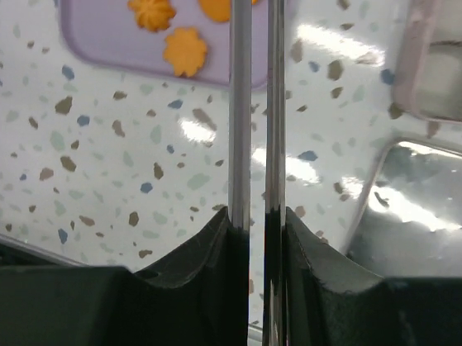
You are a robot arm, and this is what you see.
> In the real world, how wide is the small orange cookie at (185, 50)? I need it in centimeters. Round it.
4 cm
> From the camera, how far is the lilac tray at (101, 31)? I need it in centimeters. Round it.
32 cm
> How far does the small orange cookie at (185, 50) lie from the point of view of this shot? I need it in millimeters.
306 mm
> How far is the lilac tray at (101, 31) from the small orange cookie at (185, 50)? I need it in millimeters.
94 mm
